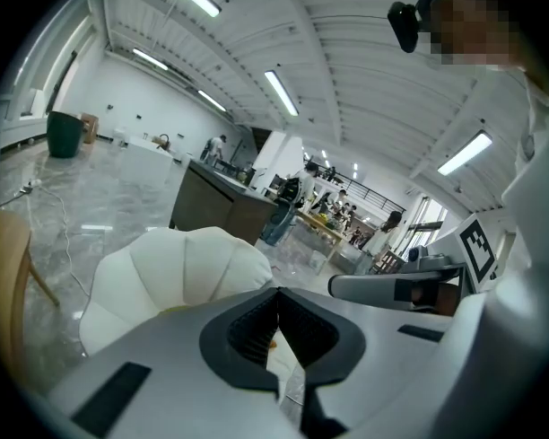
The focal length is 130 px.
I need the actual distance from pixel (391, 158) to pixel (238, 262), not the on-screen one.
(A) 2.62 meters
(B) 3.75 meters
B
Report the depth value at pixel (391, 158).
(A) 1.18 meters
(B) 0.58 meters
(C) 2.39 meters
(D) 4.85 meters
C
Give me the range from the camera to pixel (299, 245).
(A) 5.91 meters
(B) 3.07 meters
B
